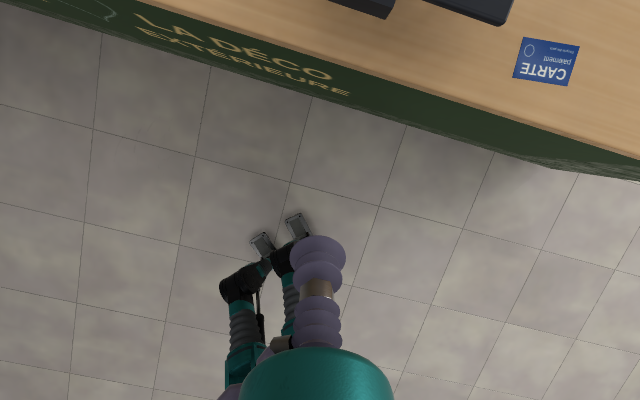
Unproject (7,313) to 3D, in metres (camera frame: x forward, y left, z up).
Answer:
(1.419, 1.607, -0.584)

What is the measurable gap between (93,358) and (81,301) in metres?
0.349

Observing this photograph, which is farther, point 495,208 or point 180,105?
point 495,208

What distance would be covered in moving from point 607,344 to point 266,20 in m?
2.387

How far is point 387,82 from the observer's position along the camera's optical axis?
1.932ft

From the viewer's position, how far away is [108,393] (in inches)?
61.24

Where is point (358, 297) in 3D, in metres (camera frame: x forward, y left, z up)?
(1.470, -0.205, -0.519)

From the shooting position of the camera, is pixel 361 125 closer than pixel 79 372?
Yes

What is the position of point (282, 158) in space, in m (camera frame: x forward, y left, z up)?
(1.285, 0.175, 0.193)

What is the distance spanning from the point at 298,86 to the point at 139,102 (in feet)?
2.446

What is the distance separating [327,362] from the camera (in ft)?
0.201

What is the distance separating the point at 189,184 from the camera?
129.7 cm

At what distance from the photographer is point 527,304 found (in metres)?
1.517

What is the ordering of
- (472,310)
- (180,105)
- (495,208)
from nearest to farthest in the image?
(180,105) → (495,208) → (472,310)

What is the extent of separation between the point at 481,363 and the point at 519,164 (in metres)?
1.151

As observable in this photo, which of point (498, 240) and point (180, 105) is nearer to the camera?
point (180, 105)

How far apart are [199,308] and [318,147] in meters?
1.042

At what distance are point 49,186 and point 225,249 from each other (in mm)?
845

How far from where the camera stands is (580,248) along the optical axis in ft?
4.753

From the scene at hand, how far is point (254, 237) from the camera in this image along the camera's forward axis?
4.473 feet

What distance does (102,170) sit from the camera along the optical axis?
1.268 meters

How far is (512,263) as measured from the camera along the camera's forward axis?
1455 mm

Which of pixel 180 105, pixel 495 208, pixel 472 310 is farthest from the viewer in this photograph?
pixel 472 310
